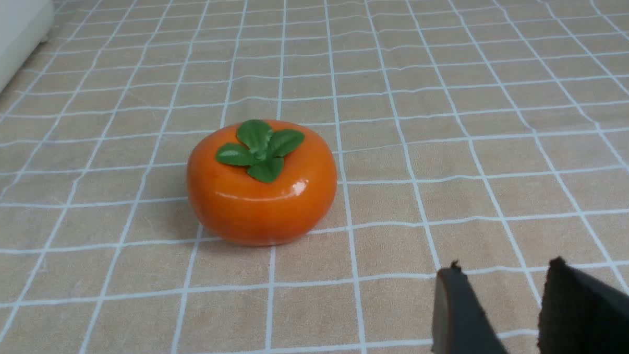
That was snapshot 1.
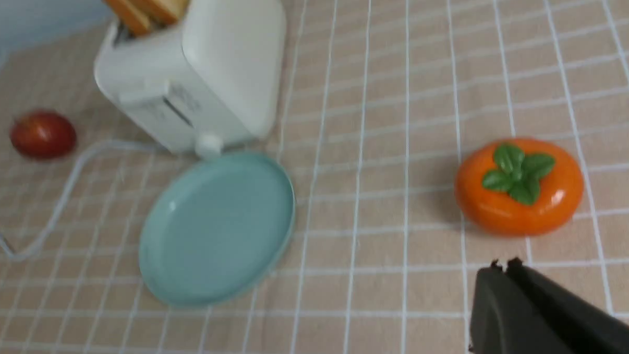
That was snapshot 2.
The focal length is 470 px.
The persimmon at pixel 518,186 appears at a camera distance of 343 mm.
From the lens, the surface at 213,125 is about 506 mm away.
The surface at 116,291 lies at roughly 527 mm from the camera.
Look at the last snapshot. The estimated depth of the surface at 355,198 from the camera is 460 mm.
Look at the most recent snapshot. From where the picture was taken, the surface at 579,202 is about 340 mm away.
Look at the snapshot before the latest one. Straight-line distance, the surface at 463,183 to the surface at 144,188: 225 mm.
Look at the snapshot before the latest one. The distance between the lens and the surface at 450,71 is 439 mm.
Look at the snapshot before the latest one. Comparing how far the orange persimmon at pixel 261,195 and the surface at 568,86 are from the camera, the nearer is the orange persimmon at pixel 261,195.
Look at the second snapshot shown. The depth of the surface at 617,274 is 335 mm.
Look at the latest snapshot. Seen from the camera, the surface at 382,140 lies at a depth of 485 mm.
